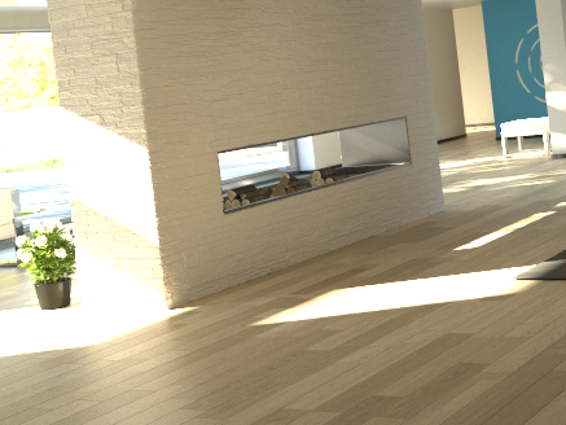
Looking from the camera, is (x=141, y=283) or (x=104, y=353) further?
(x=141, y=283)

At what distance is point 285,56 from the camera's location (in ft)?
26.8

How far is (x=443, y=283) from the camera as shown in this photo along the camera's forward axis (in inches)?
268

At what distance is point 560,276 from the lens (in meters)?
6.47

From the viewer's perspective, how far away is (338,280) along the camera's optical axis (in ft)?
24.1

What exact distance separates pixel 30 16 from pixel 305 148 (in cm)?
505

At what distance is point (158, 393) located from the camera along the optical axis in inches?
204

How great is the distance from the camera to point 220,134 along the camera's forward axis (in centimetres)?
755

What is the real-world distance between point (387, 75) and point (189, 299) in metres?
3.03

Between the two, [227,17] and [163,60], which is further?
[227,17]

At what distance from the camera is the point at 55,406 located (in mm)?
5200

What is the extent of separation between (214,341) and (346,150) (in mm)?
4199

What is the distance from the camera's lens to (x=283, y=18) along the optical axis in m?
8.15

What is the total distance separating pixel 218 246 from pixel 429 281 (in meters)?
1.43

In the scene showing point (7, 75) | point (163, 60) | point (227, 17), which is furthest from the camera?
point (7, 75)

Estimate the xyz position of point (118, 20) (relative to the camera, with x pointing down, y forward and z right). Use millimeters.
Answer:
(-1160, 6952, -990)

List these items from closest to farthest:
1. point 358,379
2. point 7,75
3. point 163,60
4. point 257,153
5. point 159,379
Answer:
point 358,379
point 159,379
point 163,60
point 7,75
point 257,153

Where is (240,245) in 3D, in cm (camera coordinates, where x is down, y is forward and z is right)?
(21, 768, -28)

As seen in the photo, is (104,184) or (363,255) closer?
(104,184)

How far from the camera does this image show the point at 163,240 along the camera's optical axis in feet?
23.2

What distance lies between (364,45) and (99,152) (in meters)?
2.74

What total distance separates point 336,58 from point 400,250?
159cm

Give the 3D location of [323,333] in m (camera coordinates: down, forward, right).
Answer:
(0.61, 5.90, 0.21)
